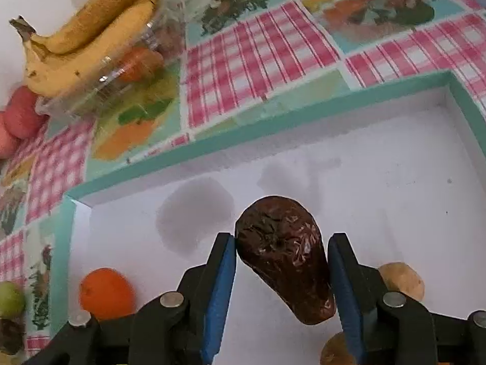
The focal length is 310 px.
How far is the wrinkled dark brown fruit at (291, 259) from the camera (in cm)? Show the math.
Real span: about 2.8 cm
Opposite edges: (267, 283), (320, 233)
Apparent span = sqrt((320 - 267)^2 + (283 - 233)^2) = 73 px
Distance = focal length * real span / apparent span = 310 * 2.8 / 73 = 11.9 cm
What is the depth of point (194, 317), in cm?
7.2
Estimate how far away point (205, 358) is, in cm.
6.3
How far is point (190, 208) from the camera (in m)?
0.195
